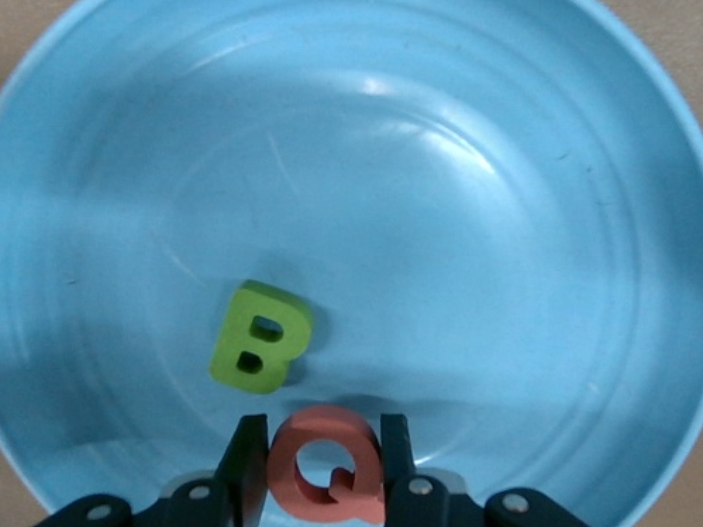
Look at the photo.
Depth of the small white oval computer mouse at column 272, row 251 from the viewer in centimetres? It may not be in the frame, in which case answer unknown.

unknown

